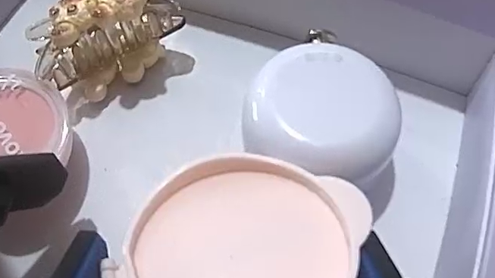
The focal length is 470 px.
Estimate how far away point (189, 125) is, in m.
0.173
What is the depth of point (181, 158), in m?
0.166
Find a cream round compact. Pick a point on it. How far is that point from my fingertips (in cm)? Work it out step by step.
Where the fingertips would meet: pixel (229, 245), depth ≈ 12.9 cm
Cream round compact: pixel (324, 110), depth ≈ 13.2 cm
Forward = object depth - fingertip depth = 13.2 - 12.9 = 0.3 cm
Right of the fingertips ≈ 2.7 cm
Down from the fingertips ≈ -3.8 cm
Total distance = √(forward² + right² + down²) = √(0.3² + 2.7² + (-3.8)²) = 4.7 cm
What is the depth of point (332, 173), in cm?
12.8
